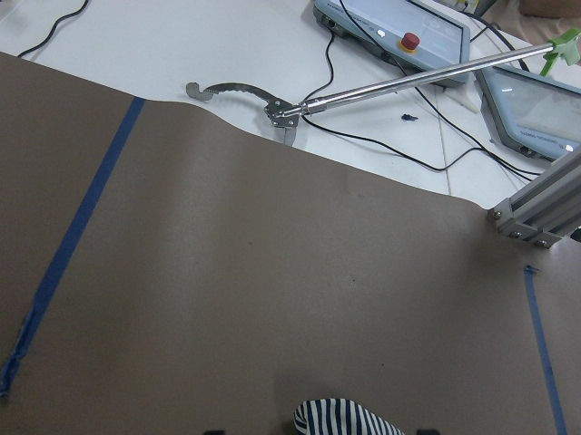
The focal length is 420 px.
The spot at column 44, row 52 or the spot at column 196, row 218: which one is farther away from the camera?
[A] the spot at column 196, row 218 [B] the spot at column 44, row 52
[B]
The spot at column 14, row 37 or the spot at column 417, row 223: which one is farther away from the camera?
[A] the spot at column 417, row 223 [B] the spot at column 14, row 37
[B]
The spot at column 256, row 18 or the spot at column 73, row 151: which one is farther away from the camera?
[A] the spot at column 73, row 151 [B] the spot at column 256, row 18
[B]
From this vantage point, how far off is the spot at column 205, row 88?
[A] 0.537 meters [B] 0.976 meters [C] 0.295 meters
[A]
